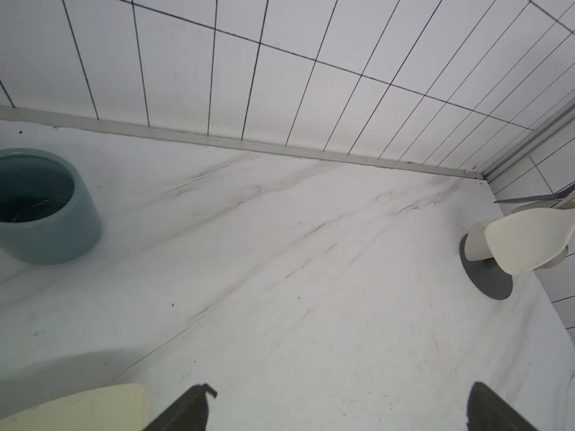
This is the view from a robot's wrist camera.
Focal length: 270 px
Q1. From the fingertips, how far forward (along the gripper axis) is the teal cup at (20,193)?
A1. roughly 0.182 m

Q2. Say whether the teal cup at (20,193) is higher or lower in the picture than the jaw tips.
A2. higher

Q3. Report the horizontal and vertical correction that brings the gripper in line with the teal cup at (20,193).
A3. left 0.286 m / up 0.012 m

